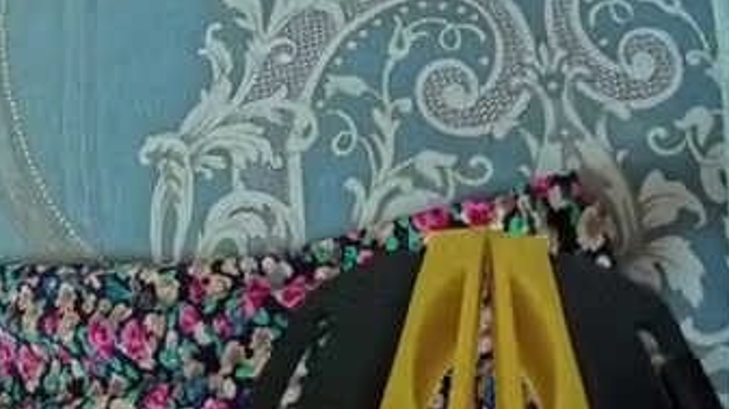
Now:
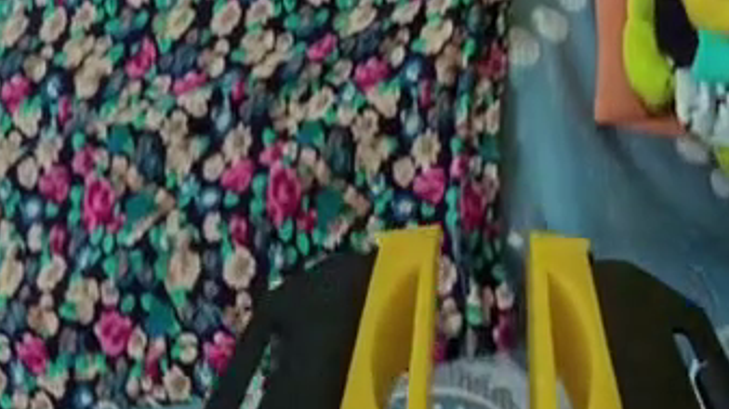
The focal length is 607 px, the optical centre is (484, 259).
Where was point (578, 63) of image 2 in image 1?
out of view
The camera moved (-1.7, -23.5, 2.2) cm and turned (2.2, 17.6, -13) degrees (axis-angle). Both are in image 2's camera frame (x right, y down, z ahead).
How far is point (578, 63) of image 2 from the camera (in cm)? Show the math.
Match in image 1: out of view, so can't triangulate
Estimated depth: about 24.6 cm
